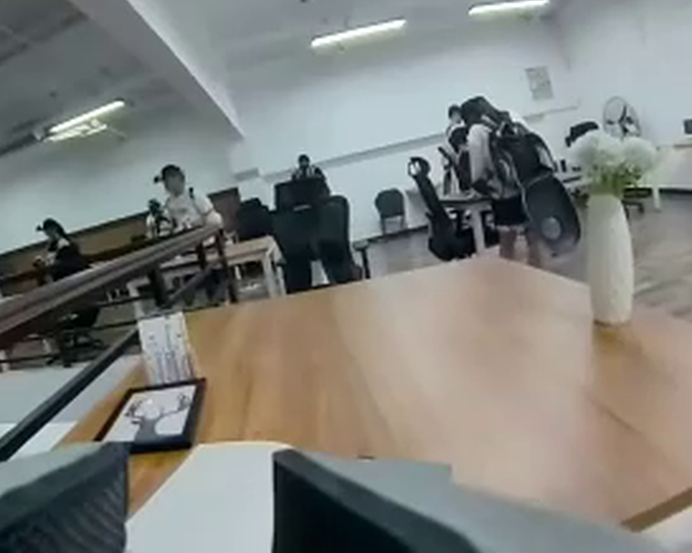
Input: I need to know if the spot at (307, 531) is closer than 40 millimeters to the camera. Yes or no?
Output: No
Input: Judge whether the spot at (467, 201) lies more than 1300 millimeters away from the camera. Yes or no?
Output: Yes
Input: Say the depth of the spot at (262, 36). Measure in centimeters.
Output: 473.8 centimeters
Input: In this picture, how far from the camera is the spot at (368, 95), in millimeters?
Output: 5922 millimeters
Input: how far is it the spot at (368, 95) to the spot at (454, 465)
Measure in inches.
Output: 247.7 inches
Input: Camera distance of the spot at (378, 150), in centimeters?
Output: 609.7 centimeters
